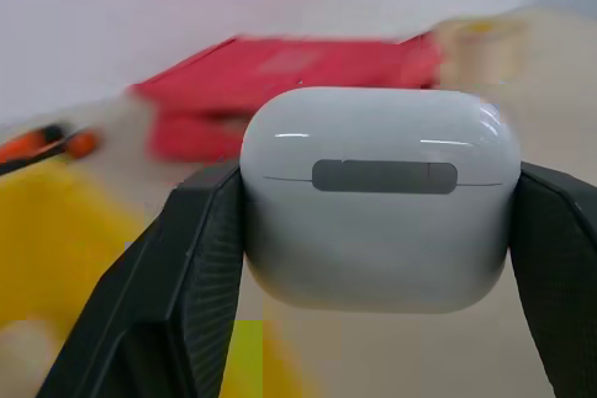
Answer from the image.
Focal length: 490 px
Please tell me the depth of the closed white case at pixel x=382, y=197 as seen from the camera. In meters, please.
That's 0.086 meters.
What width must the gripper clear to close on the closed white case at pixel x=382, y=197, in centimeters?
Roughly 4.8 centimeters.
